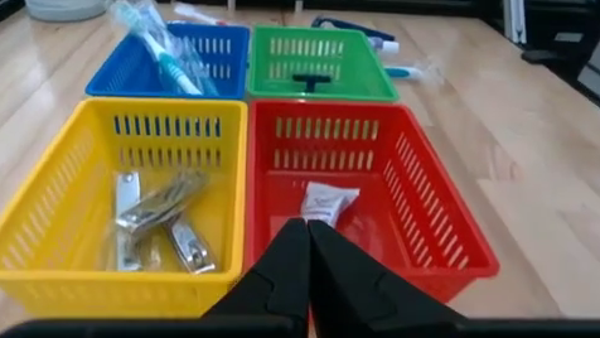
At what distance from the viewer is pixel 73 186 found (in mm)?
237

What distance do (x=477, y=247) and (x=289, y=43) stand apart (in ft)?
0.96

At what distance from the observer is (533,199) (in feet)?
1.05

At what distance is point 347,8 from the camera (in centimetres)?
66.7

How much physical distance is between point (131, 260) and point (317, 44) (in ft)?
0.95

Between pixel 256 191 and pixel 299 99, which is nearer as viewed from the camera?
pixel 256 191

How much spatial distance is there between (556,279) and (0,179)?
14.89 inches

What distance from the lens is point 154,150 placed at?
28.7 centimetres

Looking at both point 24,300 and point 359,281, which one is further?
point 24,300

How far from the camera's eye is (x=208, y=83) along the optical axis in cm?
32.9

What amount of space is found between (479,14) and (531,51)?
6.27 inches

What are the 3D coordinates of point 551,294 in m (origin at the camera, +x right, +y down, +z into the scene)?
(0.148, 0.074, 0.250)

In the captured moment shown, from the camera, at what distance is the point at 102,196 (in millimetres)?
267

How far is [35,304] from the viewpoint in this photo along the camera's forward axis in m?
0.17

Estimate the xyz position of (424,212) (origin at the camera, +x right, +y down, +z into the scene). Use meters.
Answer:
(0.073, 0.026, 0.249)

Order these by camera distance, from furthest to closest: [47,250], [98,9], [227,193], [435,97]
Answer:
[98,9] → [435,97] → [227,193] → [47,250]

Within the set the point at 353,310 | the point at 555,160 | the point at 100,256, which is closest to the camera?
the point at 353,310

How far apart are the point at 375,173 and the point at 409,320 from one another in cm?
25.9

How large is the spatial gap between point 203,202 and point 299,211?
0.214ft

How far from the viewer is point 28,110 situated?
0.35 metres

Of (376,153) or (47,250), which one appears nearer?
(47,250)

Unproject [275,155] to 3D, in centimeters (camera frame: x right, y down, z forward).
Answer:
(-1.9, -1.0, 30.3)

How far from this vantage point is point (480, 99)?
45.2cm
